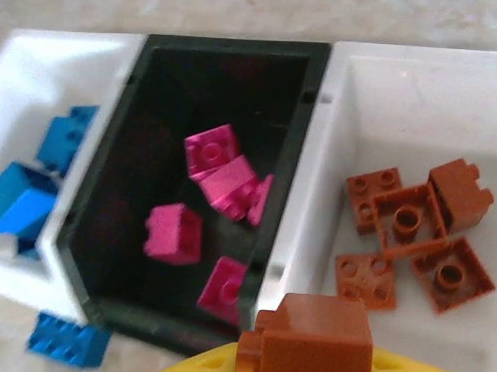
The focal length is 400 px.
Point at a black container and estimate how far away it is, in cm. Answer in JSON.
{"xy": [237, 48], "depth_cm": 22.2}
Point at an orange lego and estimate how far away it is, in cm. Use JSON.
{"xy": [311, 369], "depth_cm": 6.0}
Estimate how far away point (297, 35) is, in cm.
31.5
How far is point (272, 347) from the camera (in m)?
0.060
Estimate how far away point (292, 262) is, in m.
0.174
